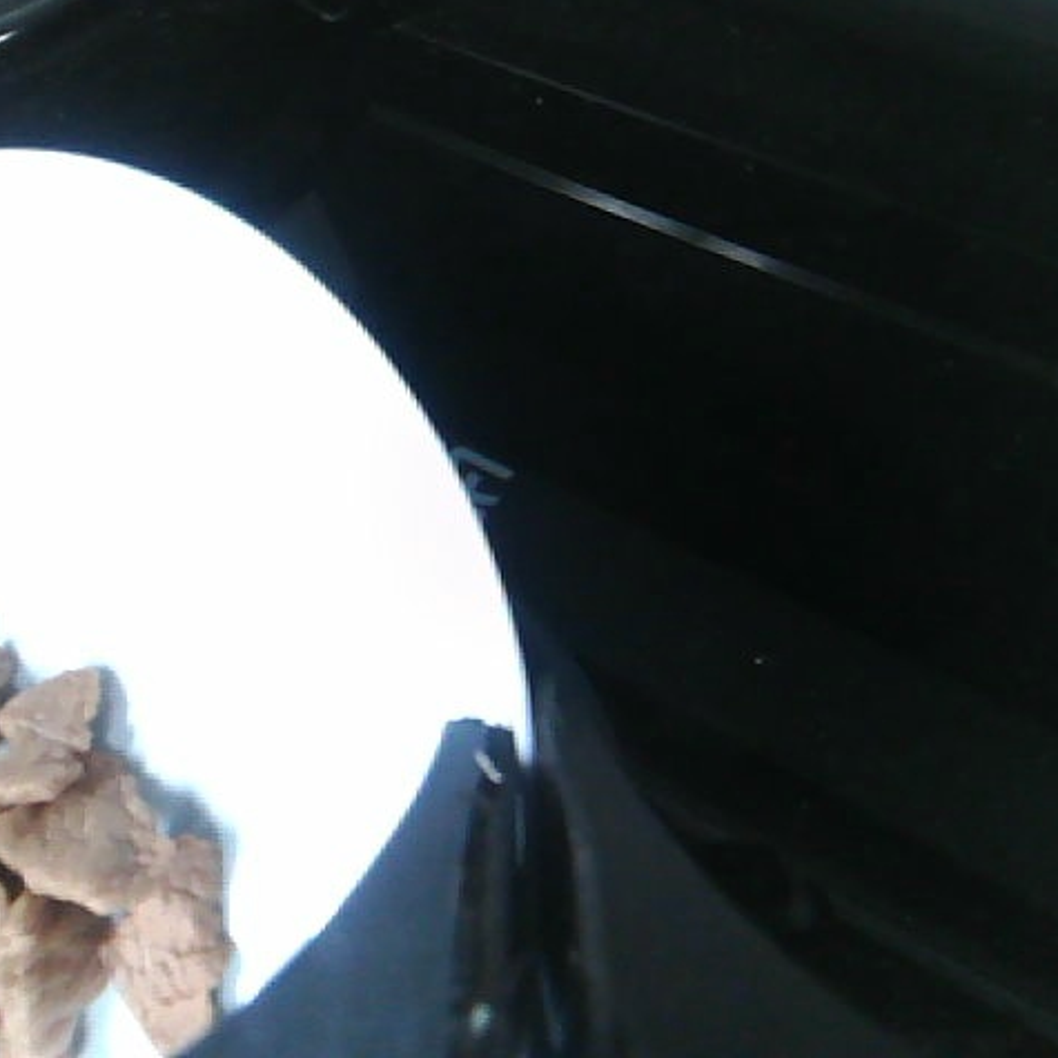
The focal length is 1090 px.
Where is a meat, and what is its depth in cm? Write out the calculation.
Pixel: (90, 847)
Endpoints: (53, 802), (123, 909)
Apparent span = sqrt((123 - 53)^2 + (909 - 802)^2) = 128 px
Actual span: about 1.7 cm
Distance = focal length * actual span / apparent span = 1090 * 1.7 / 128 = 14.5 cm
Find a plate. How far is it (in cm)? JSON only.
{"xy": [85, 399], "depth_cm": 14.7}
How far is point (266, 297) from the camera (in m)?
0.123
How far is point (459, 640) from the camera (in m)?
0.120
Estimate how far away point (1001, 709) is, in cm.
18.3
